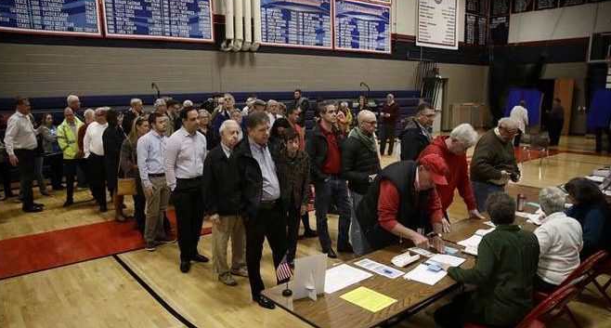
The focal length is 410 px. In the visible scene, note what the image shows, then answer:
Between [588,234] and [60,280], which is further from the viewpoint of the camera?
[60,280]

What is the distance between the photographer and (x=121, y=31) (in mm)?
7997

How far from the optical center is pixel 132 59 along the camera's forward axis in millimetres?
8283

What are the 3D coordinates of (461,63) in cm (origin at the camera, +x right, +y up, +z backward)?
(585, 378, -1564)

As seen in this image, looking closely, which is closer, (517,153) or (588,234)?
(588,234)

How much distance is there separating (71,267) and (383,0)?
11.4 metres

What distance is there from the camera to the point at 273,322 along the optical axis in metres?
3.06

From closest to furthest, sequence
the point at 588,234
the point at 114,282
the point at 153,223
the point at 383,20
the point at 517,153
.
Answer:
the point at 588,234 < the point at 114,282 < the point at 153,223 < the point at 517,153 < the point at 383,20

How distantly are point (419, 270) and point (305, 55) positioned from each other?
9.34 meters

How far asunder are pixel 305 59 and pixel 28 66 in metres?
6.24

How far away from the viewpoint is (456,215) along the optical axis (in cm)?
558

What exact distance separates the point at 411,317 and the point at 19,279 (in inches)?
138

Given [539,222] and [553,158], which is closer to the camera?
[539,222]

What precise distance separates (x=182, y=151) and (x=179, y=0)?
6055 mm

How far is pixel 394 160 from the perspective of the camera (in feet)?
31.7

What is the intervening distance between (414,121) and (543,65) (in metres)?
13.3

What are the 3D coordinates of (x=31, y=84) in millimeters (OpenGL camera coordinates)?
(-4947, 1439, -7369)

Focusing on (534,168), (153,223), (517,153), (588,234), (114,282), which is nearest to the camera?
(588,234)

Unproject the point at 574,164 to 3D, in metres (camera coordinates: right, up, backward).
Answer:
(5.80, 0.00, -9.03)

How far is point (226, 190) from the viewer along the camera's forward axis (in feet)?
10.6

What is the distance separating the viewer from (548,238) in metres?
2.45

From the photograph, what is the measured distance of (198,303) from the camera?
3.36m

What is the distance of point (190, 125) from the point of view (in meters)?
3.73
